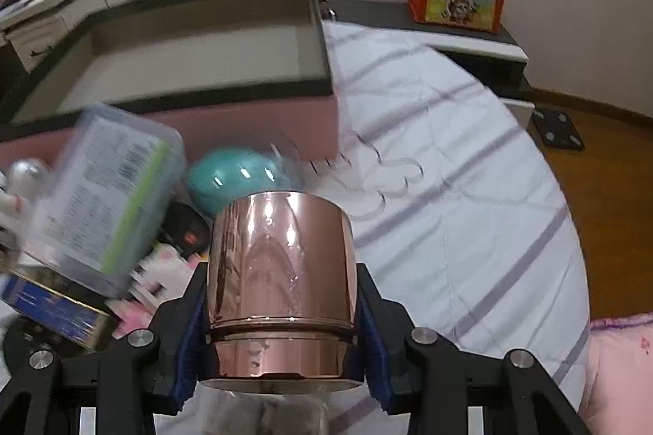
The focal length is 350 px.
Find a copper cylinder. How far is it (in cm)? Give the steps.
Pixel: (284, 268)
Edge pixels: (207, 292), (356, 292)
Size in the image = 356 - 207 = 149 px
Real size ≈ 4.2 cm
Depth = focal length · real size / size in the image = 350 · 4.2 / 149 = 9.9 cm
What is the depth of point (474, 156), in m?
0.204
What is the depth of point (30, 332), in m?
0.143
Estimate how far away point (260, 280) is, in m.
0.088
